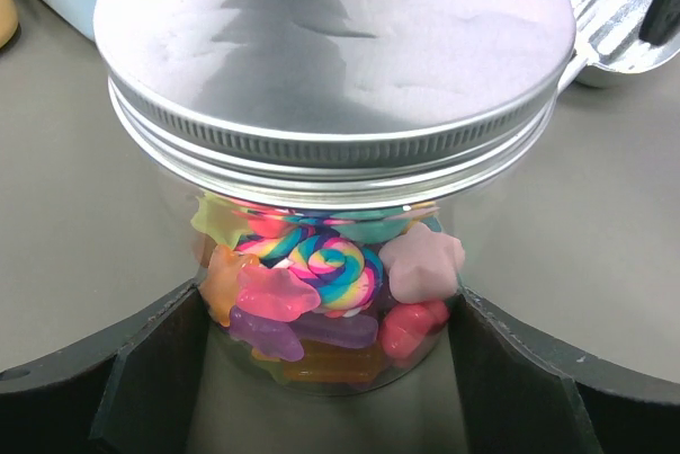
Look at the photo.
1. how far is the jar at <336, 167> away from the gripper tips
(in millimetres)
Looks like 87 millimeters.
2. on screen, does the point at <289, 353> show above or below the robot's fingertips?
In the camera image, the point at <289, 353> is below the robot's fingertips.
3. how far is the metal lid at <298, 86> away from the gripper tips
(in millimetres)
Looks like 92 millimeters.
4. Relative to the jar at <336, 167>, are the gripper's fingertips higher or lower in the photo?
The gripper's fingertips are lower in the photo.
